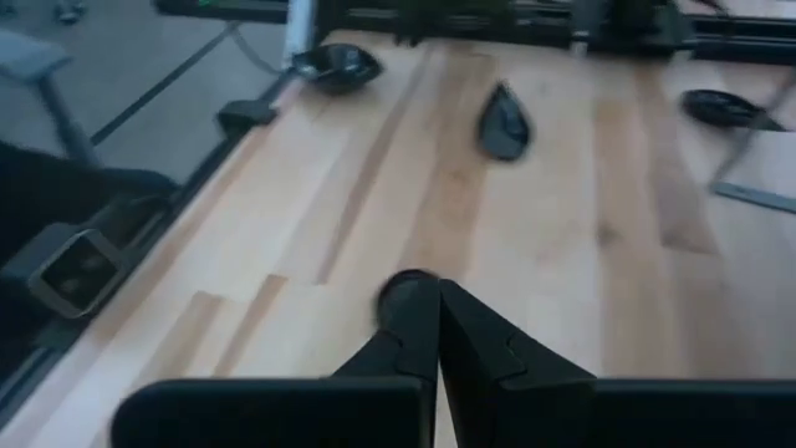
Question: From the camera, how far is the glossy black teardrop plate seen at <504, 126>? (Unit: mm)
Answer: 367 mm.

Question: gripper aperture needed for the glossy black teardrop plate seen at <504, 126>? (Unit: mm)
Answer: 47 mm.

